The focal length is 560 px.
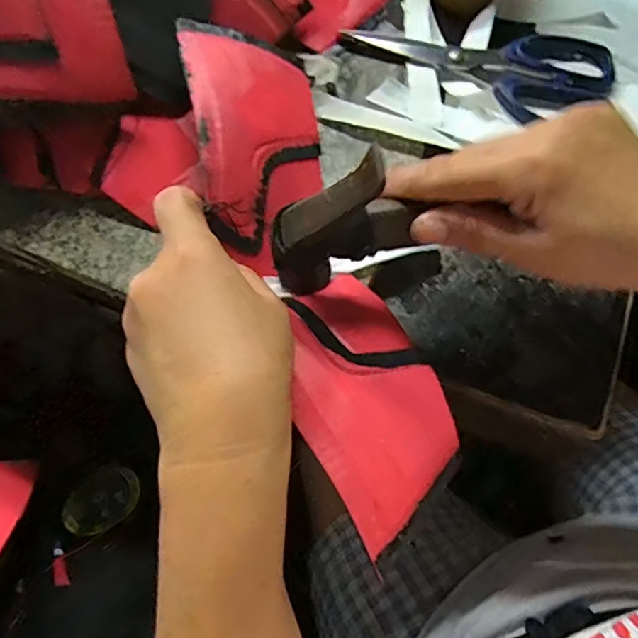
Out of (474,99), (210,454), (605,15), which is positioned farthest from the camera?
(605,15)

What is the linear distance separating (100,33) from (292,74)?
0.108 meters

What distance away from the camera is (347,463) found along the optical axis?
24.8 centimetres

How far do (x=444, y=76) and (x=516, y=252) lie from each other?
0.196 meters

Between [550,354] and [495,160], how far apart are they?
138 millimetres

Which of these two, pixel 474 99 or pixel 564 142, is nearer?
pixel 564 142

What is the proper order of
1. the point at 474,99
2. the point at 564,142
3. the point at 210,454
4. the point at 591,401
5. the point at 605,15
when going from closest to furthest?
the point at 210,454 → the point at 564,142 → the point at 591,401 → the point at 474,99 → the point at 605,15

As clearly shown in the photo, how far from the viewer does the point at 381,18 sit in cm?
40.2

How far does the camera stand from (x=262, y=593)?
20.7cm

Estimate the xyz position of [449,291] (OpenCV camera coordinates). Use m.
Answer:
(0.079, -0.017, 0.338)

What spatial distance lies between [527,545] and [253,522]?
275mm

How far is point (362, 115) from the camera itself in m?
0.368

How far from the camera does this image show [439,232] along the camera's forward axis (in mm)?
256

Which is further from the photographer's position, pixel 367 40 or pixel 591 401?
pixel 367 40

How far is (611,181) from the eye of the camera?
0.232m

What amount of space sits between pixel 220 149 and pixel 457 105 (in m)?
0.171

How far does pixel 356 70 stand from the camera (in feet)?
1.265

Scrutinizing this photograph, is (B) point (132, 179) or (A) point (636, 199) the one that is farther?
(B) point (132, 179)

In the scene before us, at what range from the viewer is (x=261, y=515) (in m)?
0.205

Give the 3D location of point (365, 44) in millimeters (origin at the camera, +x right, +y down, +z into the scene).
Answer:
(33, -193, 390)

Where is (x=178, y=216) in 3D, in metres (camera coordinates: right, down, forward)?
(-0.062, -0.045, 0.244)

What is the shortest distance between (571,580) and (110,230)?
1.179ft

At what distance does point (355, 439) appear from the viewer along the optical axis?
0.831 feet
